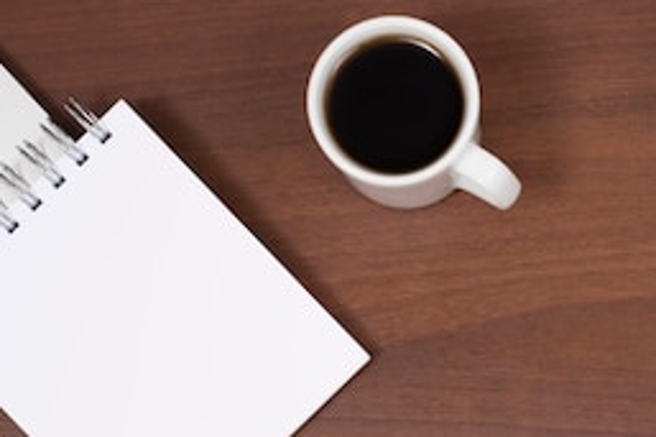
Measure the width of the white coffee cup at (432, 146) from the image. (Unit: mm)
approximately 65 mm
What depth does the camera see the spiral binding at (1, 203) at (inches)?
approximately 29.1 in
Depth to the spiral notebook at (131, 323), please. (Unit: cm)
approximately 73.7 cm
